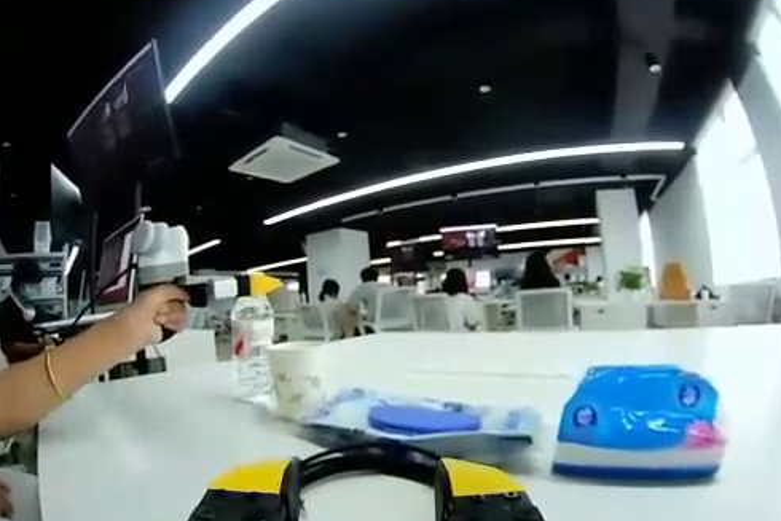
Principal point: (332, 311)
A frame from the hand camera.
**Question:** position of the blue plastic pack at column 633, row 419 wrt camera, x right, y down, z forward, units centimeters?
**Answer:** 18.0, 7.3, 16.4

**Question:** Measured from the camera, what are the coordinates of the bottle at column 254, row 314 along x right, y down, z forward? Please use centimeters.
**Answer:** -14.6, 0.5, 43.5

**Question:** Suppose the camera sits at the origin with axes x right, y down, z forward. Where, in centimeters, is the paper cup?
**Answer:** -7.3, 5.5, 35.5

